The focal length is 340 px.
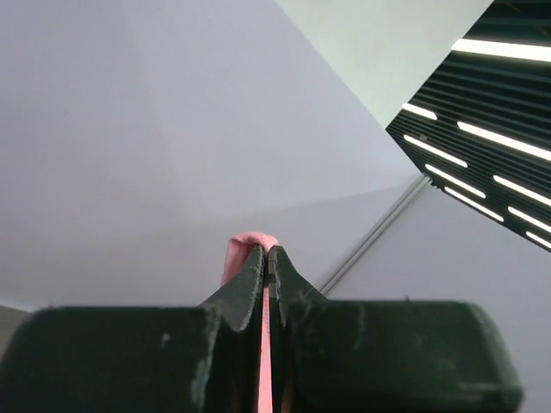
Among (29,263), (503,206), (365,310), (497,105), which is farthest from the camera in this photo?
(503,206)

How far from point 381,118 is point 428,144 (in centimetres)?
277.9

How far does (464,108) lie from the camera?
9.519 ft

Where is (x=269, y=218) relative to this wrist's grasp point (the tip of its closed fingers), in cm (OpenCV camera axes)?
(-1.7, 0.9, 81.4)

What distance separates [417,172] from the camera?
109.5 centimetres

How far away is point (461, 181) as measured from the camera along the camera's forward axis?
3363 mm

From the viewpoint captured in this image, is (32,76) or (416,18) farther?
(416,18)

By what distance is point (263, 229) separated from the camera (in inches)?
38.50

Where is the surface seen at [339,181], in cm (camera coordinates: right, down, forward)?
(18.4, -7.9, 98.3)

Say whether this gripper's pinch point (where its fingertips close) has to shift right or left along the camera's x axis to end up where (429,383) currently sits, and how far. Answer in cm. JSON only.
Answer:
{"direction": "right", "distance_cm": 1.7}

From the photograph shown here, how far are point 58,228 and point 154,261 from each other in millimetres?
239

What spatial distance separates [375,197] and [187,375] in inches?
42.95

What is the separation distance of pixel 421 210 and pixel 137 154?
2.781 feet

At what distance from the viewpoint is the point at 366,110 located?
35.36 inches

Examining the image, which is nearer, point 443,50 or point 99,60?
point 99,60

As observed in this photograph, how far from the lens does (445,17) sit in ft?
3.10

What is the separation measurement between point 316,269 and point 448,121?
2662mm

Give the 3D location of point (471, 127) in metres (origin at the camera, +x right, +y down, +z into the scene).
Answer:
(1.684, -0.697, 2.893)

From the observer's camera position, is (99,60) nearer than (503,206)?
Yes

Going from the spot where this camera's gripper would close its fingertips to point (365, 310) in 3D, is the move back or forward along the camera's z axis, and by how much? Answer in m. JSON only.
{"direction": "back", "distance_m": 0.115}

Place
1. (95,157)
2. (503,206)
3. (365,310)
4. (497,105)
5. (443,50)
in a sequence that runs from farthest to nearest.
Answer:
1. (503,206)
2. (497,105)
3. (443,50)
4. (95,157)
5. (365,310)

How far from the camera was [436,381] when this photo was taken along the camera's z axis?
0.03m

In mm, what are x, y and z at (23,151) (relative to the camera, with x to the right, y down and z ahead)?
(-504, -115, 667)

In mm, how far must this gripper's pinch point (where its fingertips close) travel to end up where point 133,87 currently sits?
655

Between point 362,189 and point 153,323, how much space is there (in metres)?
1.04

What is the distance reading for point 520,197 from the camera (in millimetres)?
2799

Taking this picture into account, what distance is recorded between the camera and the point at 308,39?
0.76 m
